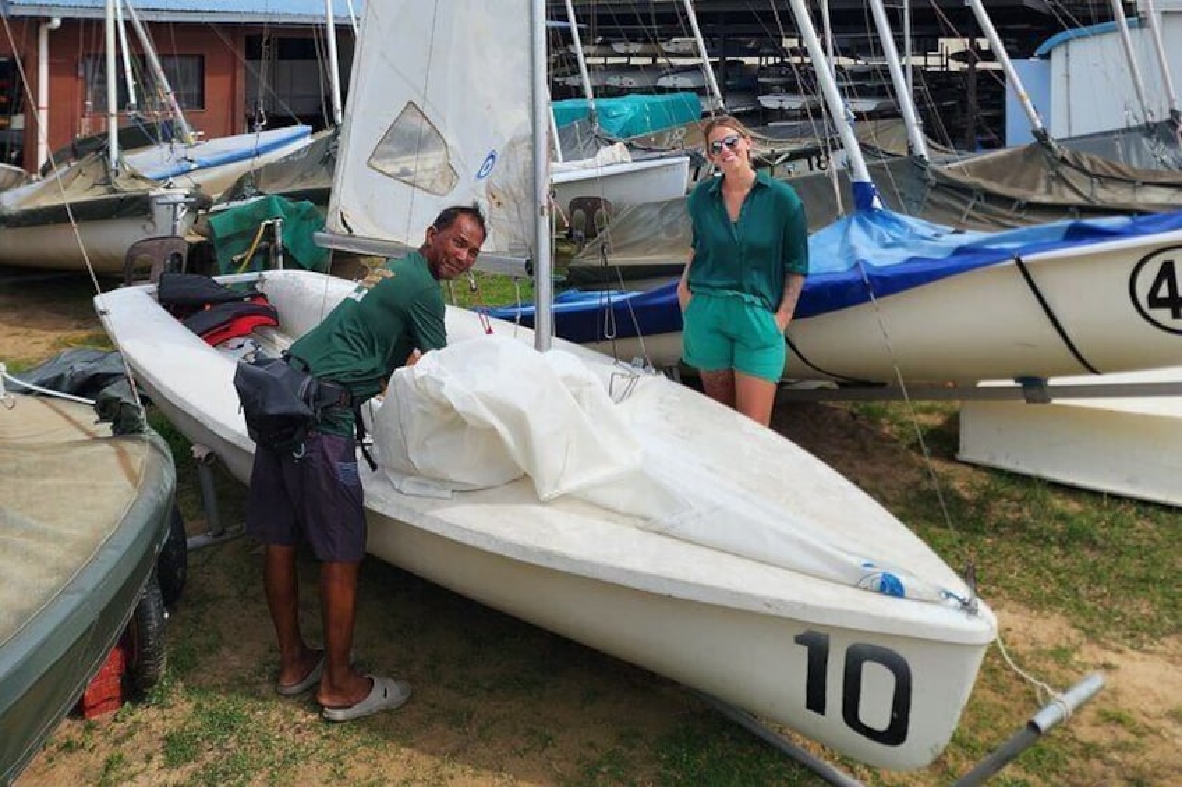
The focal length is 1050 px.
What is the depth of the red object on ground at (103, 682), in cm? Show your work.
Endpoints: (125, 653), (83, 717)
Physical size ≈ 25.0 cm
Size in the image = √((125 - 83)² + (717 - 653)²) = 77 px
Depth = focal length · physical size / size in the image = 1050 · 25.0 / 77 = 340.9 cm
